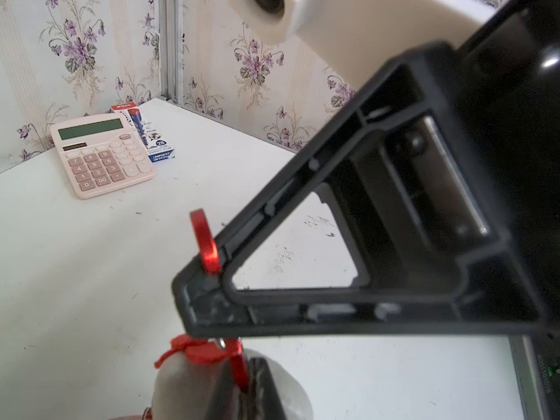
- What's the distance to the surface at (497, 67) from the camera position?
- 7.5 centimeters.
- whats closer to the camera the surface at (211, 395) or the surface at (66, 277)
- The surface at (211, 395).
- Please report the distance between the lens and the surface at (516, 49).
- 7.1 centimeters.
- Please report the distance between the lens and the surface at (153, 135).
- 52.3 centimeters.
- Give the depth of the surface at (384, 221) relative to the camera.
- 8.7 centimeters.
